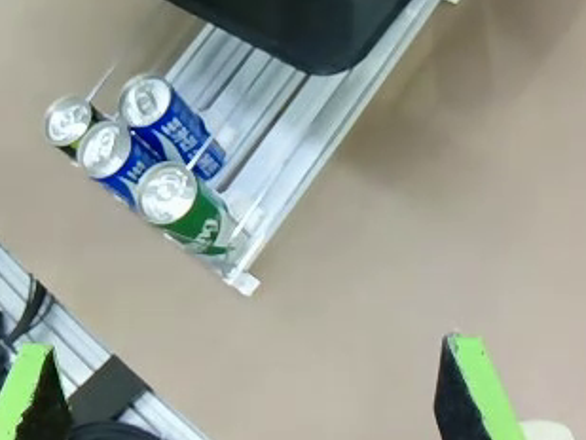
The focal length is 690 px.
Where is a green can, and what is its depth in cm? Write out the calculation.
Pixel: (179, 205)
Endpoints: (167, 234), (208, 187)
Size in pixels = sqrt((208 - 167)**2 + (234 - 187)**2) = 62 px
Actual size ~ 5.0 cm
Depth = focal length * actual size / size in pixels = 690 * 5.0 / 62 = 55.6 cm
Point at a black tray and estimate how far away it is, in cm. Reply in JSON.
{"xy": [313, 6], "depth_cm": 52.6}
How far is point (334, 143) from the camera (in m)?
0.662
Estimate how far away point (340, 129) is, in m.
0.665
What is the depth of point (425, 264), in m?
0.590
